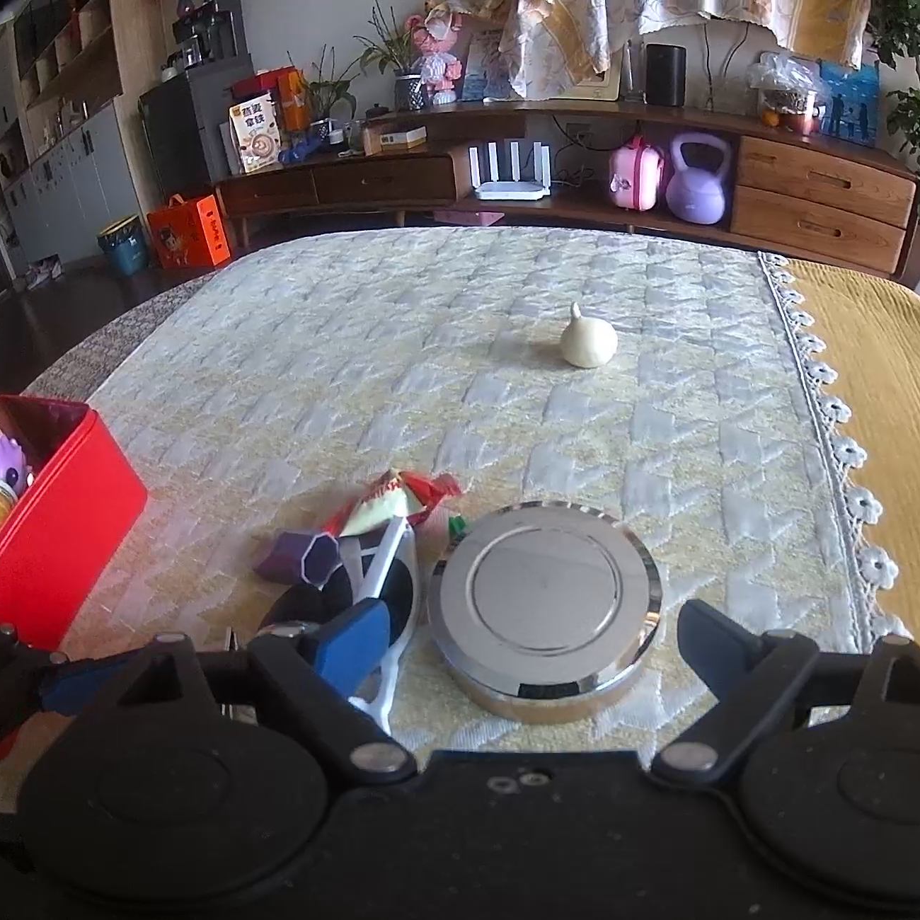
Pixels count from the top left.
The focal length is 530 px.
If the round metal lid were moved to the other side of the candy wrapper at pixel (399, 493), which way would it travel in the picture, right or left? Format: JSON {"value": "left"}
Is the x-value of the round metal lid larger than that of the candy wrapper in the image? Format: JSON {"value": "yes"}
